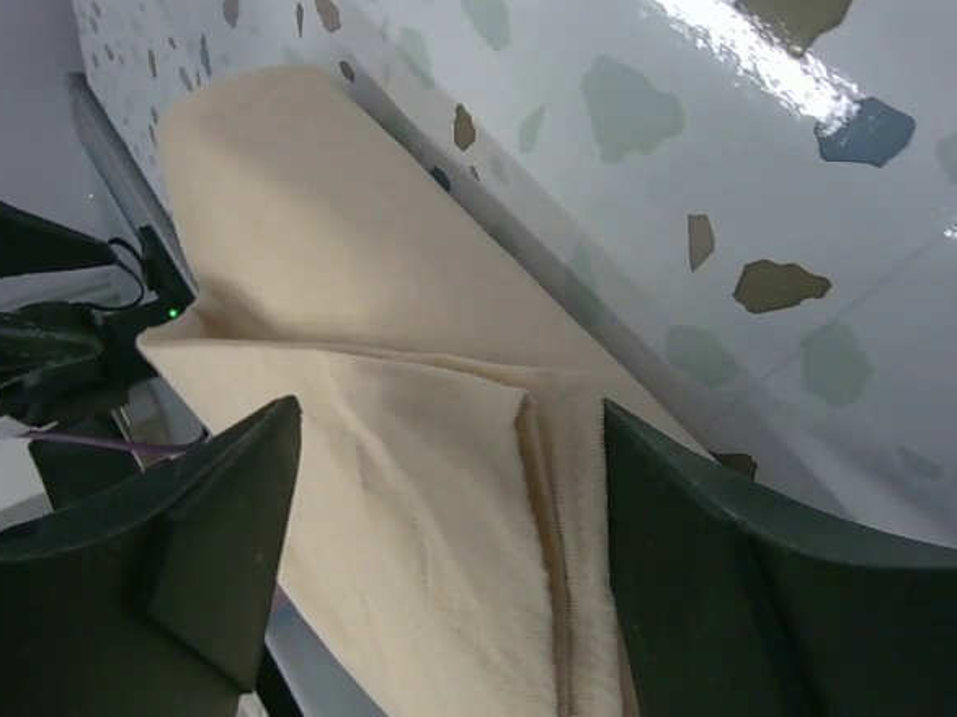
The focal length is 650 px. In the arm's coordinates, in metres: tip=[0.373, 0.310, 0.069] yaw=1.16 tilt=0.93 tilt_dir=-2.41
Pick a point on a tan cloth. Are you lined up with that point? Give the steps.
Tan cloth: pixel (446, 554)
Going straight down, the gripper lands at: (441, 412)
Gap right in the picture: about 0.012 m
Gap up in the picture: about -0.032 m
Picture right, in the arm's axes = (cos(yaw), sin(yaw)) = (cos(1.16), sin(1.16)) = (0.399, 0.917)
Picture up, in the arm's axes = (-sin(yaw), cos(yaw)) = (-0.917, 0.399)
Move = gap right * picture right + gap up * picture up = 0.012 * (0.399, 0.917) + (-0.032) * (-0.917, 0.399) = (0.034, -0.002) m
Target = tip + move = (0.373, 0.310) + (0.034, -0.002) = (0.407, 0.308) m
Distance to move = sqrt(0.034^2 + (-0.002)^2) = 0.034 m
Lined up (within 0.02 m)? 0.034 >= 0.02, so no
